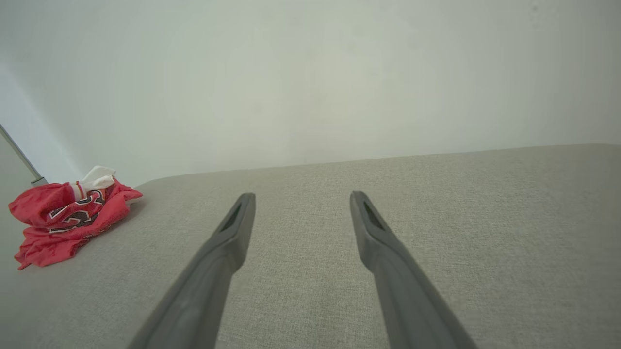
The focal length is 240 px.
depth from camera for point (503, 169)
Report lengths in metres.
0.332 m
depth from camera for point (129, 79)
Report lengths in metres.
0.697 m
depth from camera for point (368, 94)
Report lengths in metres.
0.553 m
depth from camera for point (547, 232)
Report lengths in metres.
0.222 m
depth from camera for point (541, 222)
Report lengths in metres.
0.233 m
